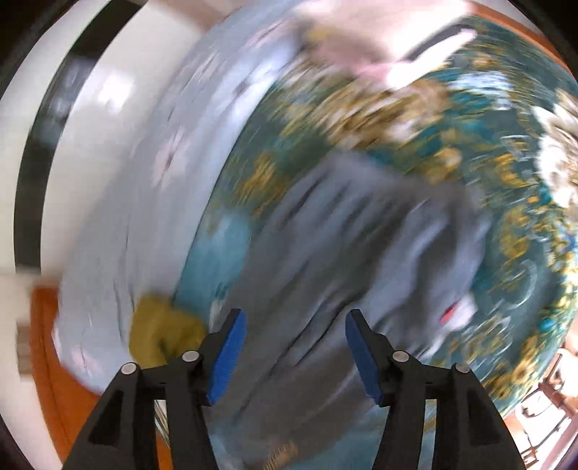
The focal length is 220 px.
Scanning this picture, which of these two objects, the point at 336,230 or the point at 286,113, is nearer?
the point at 336,230

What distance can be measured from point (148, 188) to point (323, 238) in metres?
0.558

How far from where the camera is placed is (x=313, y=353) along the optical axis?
1.060ft

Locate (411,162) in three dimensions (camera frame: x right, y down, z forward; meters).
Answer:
(0.172, -0.130, 0.268)

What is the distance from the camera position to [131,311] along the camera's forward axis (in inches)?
21.17

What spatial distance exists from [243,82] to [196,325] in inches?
22.99

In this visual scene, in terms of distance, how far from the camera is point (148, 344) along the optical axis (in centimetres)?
37.8

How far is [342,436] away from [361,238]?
0.340 metres

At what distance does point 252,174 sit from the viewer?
0.416m

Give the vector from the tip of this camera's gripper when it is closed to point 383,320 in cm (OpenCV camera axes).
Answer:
(12.4, 5.7, 14.7)

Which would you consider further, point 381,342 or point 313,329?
point 313,329

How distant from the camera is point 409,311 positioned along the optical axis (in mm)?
259

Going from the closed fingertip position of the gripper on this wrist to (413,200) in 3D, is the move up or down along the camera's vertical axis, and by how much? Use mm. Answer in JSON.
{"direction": "up", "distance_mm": 109}

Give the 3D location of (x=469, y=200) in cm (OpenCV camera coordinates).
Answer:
(24.1, -7.1, 22.3)

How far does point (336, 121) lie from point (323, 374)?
1.388 ft

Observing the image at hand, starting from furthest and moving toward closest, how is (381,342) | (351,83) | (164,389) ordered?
(351,83) → (381,342) → (164,389)

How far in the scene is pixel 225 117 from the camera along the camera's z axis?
0.431 meters

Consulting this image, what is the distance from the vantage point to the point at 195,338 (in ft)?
1.438

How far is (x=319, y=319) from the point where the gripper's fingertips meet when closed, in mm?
209

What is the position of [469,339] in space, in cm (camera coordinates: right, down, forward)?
(23.7, 11.6, 20.8)

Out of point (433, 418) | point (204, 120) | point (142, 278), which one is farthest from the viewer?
point (142, 278)

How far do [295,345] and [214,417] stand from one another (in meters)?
0.368

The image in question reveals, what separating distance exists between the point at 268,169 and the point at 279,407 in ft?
1.493

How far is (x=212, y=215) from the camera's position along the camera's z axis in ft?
1.529

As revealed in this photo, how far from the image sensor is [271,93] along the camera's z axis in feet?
1.368

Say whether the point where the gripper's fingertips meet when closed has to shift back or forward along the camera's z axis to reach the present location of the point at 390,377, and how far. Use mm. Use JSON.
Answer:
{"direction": "back", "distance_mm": 61}

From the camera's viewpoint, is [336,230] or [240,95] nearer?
[336,230]
